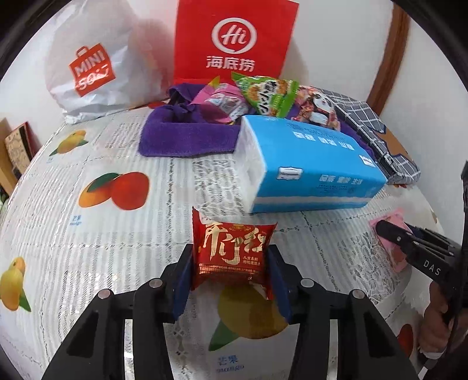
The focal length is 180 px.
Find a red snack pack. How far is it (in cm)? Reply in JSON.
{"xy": [228, 251], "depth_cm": 10.5}
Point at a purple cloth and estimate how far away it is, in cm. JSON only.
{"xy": [176, 129], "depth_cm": 17.4}
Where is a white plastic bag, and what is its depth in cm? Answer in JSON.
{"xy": [103, 81], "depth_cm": 20.4}
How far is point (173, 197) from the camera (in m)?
0.158
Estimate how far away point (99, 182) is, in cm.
15.5
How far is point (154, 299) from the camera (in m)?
0.064
